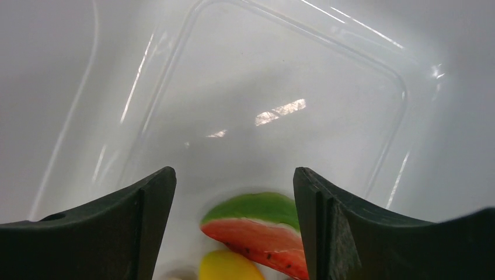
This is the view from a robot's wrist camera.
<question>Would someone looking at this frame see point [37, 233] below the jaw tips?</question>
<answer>Yes.</answer>
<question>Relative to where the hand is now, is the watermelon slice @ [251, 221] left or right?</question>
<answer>That's right.</answer>
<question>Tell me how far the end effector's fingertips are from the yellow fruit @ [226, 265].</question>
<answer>I'd put it at 8.5 centimeters.</answer>
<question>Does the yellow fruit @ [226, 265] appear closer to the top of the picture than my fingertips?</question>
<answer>No.</answer>
